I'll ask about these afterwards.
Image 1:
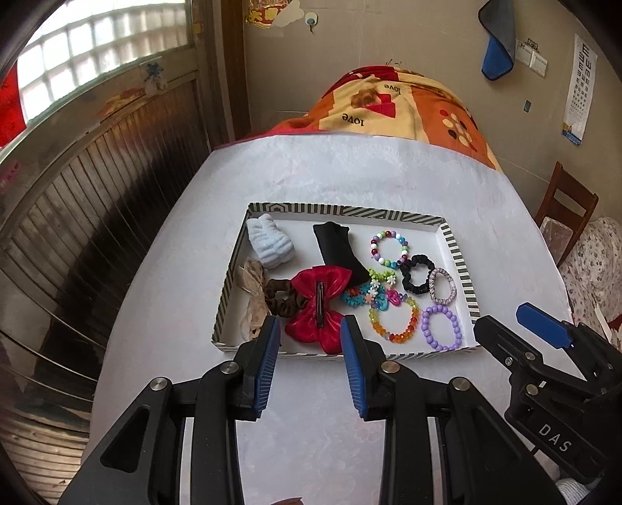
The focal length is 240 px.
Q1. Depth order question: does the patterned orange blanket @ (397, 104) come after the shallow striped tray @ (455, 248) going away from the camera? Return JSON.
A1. {"answer": true}

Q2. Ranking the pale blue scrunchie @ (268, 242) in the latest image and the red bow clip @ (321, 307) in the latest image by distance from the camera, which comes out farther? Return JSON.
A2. {"answer": "pale blue scrunchie"}

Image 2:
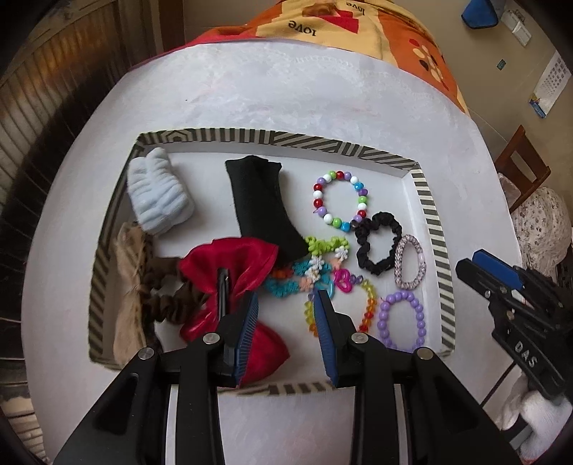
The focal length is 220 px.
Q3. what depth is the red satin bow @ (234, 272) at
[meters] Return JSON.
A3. {"answer_m": 0.151}

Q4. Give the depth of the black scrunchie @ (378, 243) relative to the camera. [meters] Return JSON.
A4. {"answer_m": 0.217}

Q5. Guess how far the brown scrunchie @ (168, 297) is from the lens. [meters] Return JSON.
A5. {"answer_m": 0.141}

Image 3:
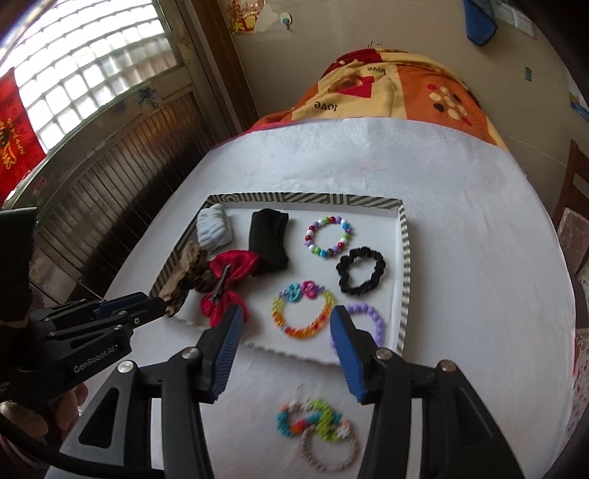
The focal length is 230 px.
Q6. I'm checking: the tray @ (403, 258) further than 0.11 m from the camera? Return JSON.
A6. {"answer": true}

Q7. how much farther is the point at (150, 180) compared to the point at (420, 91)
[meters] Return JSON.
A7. {"answer_m": 0.151}

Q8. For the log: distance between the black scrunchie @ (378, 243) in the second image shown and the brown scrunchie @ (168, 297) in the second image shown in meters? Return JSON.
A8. {"answer_m": 0.202}

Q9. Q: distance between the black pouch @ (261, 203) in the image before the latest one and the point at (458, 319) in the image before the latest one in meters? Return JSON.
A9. {"answer_m": 0.277}

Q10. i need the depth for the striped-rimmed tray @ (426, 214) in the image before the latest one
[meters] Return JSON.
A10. {"answer_m": 0.218}

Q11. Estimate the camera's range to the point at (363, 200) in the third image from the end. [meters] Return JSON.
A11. {"answer_m": 0.432}

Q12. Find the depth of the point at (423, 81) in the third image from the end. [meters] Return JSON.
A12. {"answer_m": 0.520}

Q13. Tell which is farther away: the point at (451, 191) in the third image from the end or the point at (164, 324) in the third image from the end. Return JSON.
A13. {"answer": "point at (451, 191) in the third image from the end"}

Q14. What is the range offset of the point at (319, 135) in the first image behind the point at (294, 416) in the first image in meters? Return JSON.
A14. {"answer_m": 0.250}

